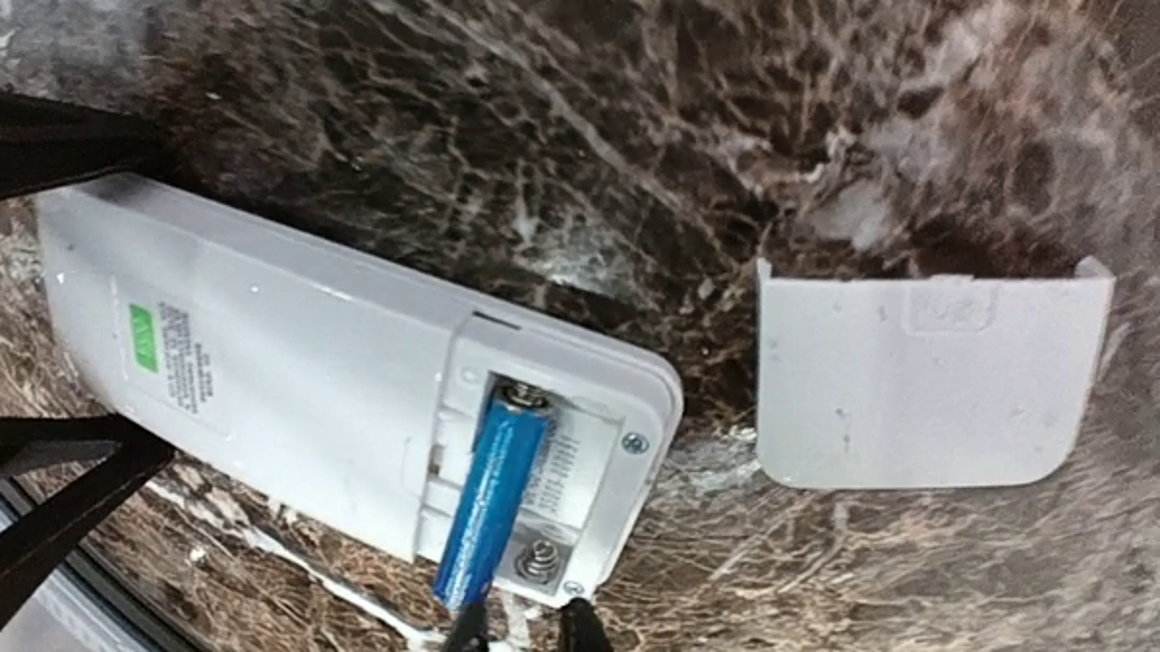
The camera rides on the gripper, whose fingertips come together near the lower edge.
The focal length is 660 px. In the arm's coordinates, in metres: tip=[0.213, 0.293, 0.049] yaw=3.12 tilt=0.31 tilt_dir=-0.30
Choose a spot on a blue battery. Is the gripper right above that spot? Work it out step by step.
Blue battery: pixel (517, 418)
Where the gripper would land: (556, 550)
Offset right in the image ≈ -0.007 m
Offset up in the image ≈ 0.028 m
Image right, in the arm's axes = (cos(yaw), sin(yaw)) = (cos(3.12), sin(3.12)) = (-1.000, 0.022)
Image up, in the arm's axes = (-sin(yaw), cos(yaw)) = (-0.022, -1.000)
Move = offset right × image right + offset up × image up = -0.007 × (-1.000, 0.022) + 0.028 × (-0.022, -1.000) = (0.006, -0.028) m
New position = tip + move = (0.213, 0.293) + (0.006, -0.028) = (0.219, 0.265) m
Length of the move = √(0.006² + (-0.028)²) = 0.029 m
Lined up (within 0.02 m)? 0.029 ≥ 0.02, so no
